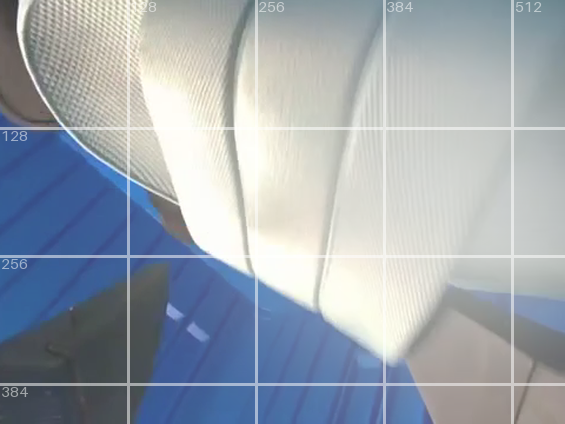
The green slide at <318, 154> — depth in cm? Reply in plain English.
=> I'd say 7.7 cm.
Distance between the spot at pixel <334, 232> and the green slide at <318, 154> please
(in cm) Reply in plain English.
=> The distance is about 1.8 cm.
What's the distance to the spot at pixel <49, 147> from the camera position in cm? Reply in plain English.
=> The camera is 26.2 cm from the spot at pixel <49, 147>.
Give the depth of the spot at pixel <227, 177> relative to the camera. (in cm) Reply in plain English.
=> About 8.8 cm.
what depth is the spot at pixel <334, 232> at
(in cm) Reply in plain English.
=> It's roughly 8.4 cm from the lens.
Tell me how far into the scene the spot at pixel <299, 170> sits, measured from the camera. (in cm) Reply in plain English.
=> Around 8.0 cm.
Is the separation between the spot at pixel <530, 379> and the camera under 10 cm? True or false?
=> true
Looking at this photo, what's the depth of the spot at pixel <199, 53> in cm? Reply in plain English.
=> It's 7.6 cm away.
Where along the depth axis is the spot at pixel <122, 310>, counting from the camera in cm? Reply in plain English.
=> The spot at pixel <122, 310> sits about 7.1 cm away.
